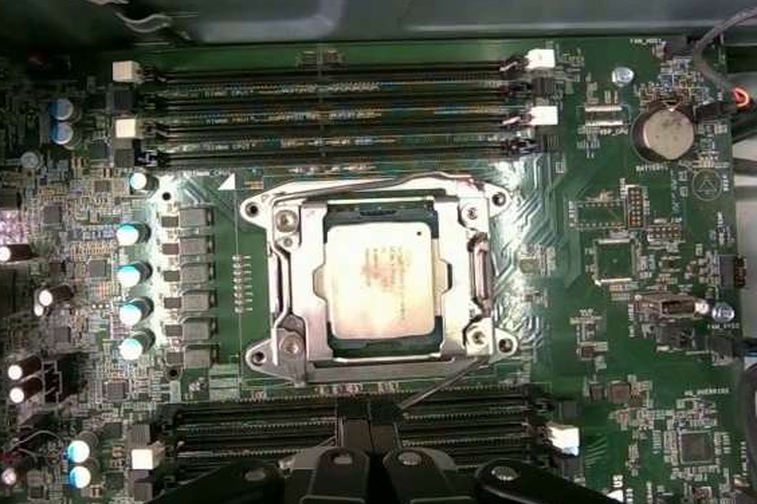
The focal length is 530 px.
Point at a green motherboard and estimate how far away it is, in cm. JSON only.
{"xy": [579, 154], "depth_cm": 20.6}
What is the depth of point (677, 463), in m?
0.20
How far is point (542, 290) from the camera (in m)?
0.20
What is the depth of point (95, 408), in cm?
19.7
